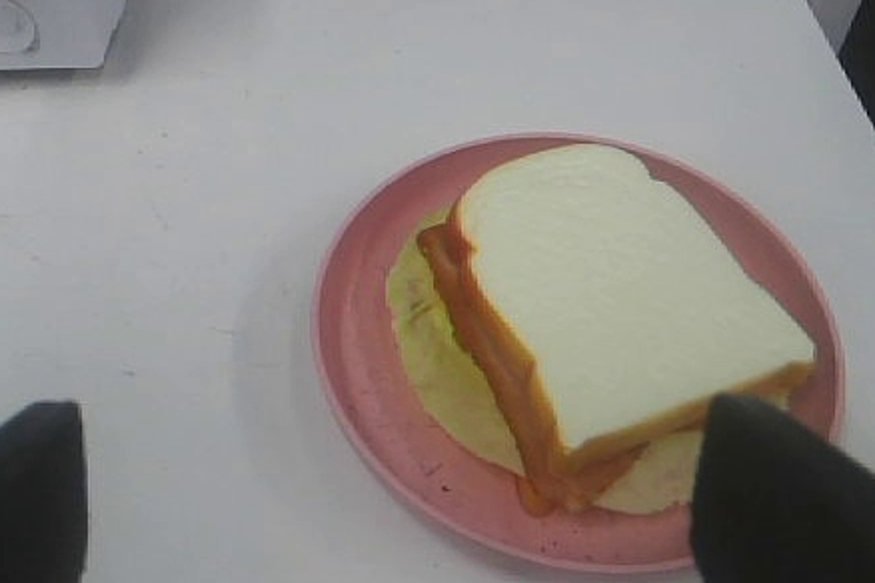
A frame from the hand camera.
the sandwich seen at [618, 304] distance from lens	14.8 inches
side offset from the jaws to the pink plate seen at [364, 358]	left: 0.2 inches
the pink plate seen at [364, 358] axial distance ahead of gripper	10.3 inches
